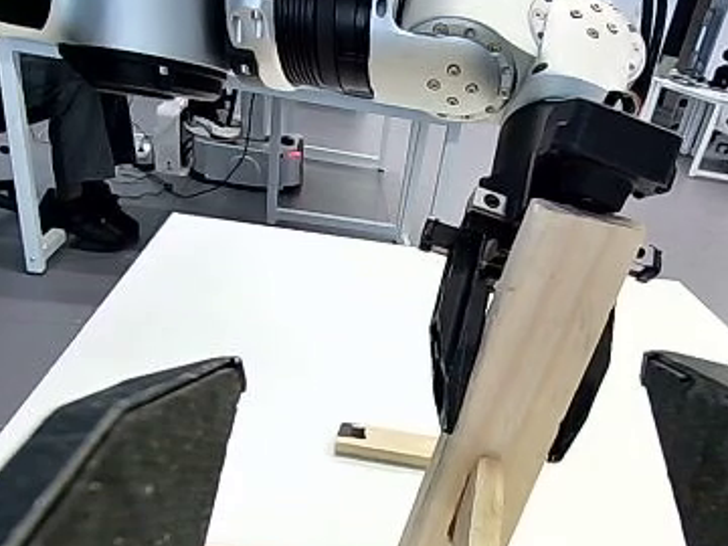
From the camera's point of view, is pixel (134, 53) or pixel (666, 334) farther away?
Answer:
Pixel (666, 334)
Distance between pixel (437, 320) and pixel (298, 536) please
Answer:
Approx. 7.5 inches
what's the gap in depth from pixel (496, 306) to pixel (114, 85)
Answer:
Approx. 3.5 inches
Tell me how far into the scene pixel (437, 320) sits, measured from the camera.
Answer:
Approx. 9.1 inches
Pixel (470, 286) and pixel (298, 536): which one is nearer to the camera?
Answer:
Pixel (470, 286)
Please determine how far apart pixel (134, 53) and pixel (666, 334) are.
Answer:
Approx. 23.2 inches
